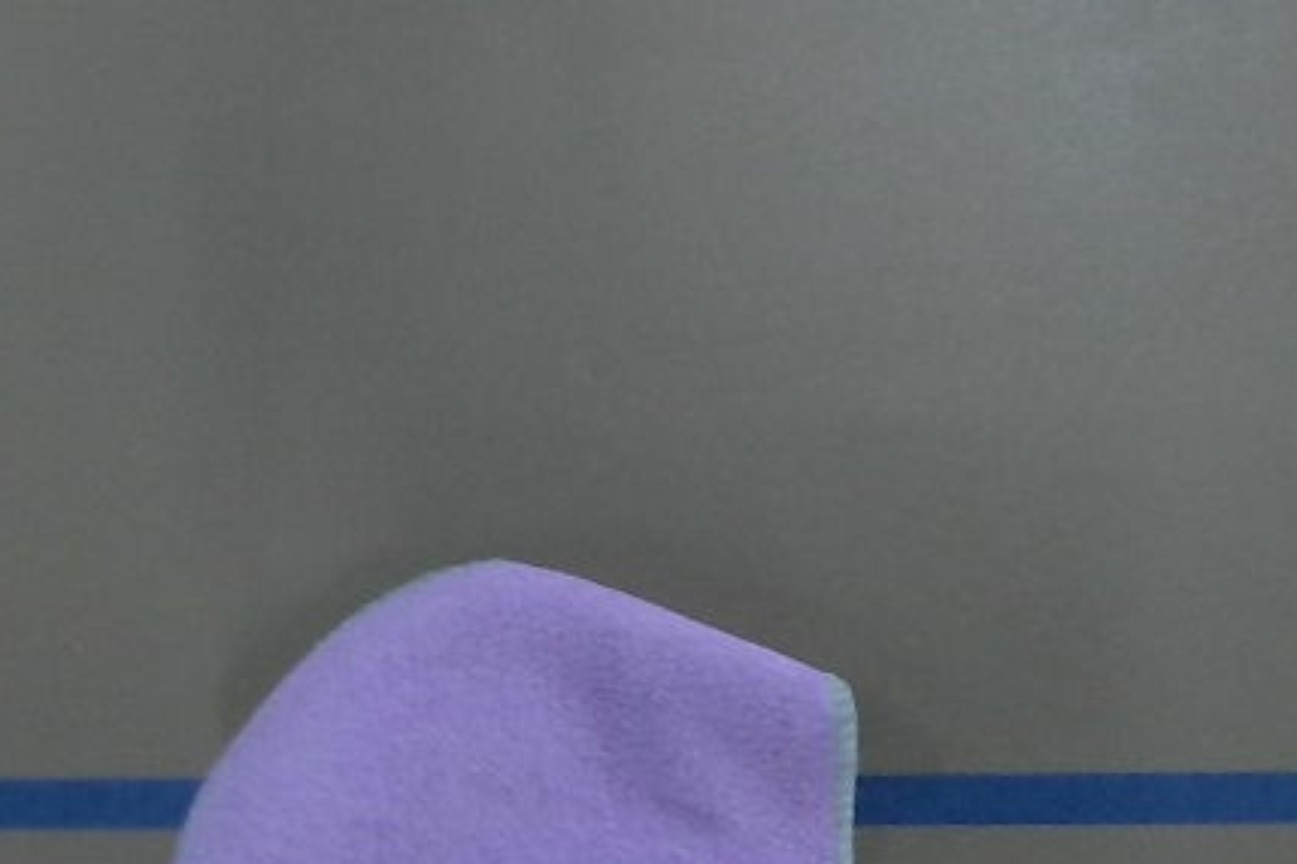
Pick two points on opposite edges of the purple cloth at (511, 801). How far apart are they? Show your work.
True size ≈ 12.3 cm
Endpoints: (198, 801), (850, 801)
Size in the image = 850 - 198 = 652 px
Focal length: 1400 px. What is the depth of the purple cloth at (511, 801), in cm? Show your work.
Depth = focal length × true size / size in the image = 1400 × 12.3 / 652 = 26.4 cm
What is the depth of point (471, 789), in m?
0.265
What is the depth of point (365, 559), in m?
0.302
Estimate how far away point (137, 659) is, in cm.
29.8
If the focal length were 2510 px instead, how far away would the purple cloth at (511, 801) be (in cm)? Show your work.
Depth = focal length × true size / size in the image = 2510 × 12.3 / 652 = 47.4 cm
